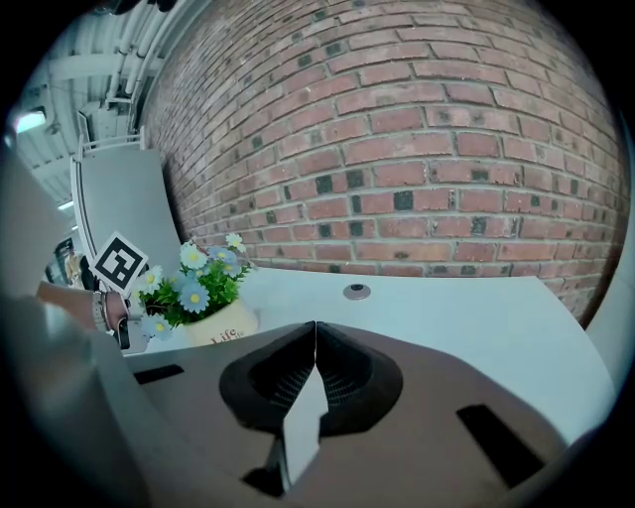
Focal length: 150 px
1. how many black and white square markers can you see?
just one
2. From where this photo was taken, how far away is the spot at pixel x=361, y=263?
38.7 cm.
3. How far back from the lens is the flowers at x=192, y=287?
15.4 cm.
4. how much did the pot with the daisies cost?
i can't tell the price of the pot from a photo.
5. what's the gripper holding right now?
nothing, it looks empty
6. Give the 3D distance separating the flowers at x=192, y=287 and the spot at pixel x=259, y=347.
15.0 cm.
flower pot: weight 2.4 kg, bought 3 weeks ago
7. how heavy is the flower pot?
2.4 kg
